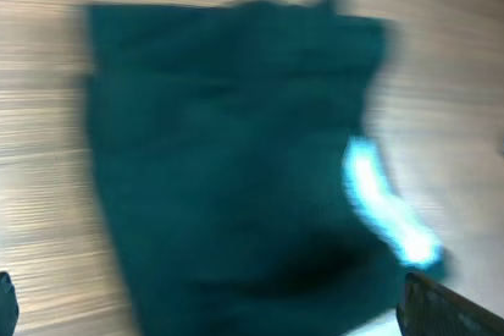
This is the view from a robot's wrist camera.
What's the horizontal offset of the black fabric at pixel <227, 84> from the tool tip in this view?
0.014 metres right
How far forward must the end effector still travel before its fingertips draw level with the black fabric at pixel <227, 84>?
A. 0.445 metres B. 0.243 metres
B.
